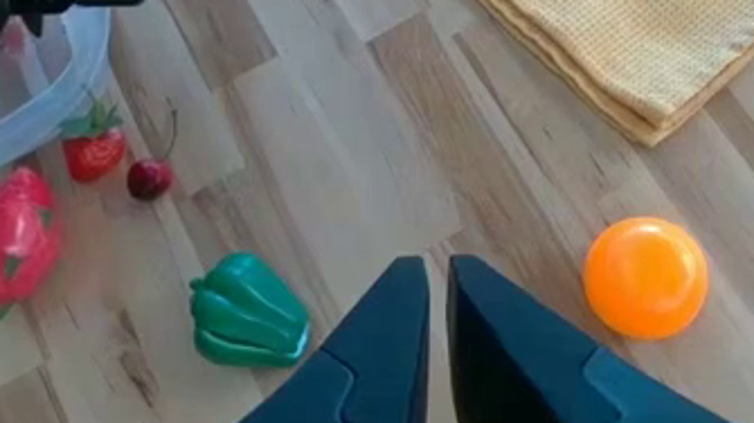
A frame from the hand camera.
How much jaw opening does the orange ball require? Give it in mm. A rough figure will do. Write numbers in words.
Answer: Fifty-six millimetres
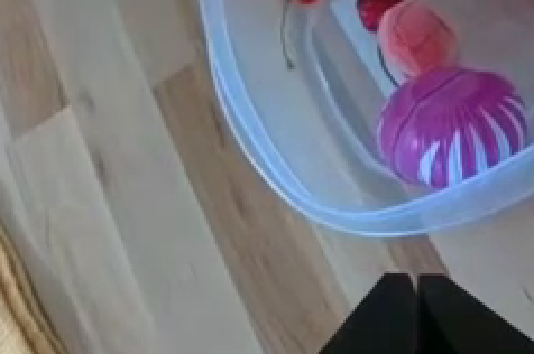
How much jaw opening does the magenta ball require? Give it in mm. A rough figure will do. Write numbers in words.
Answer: Fifty-five millimetres
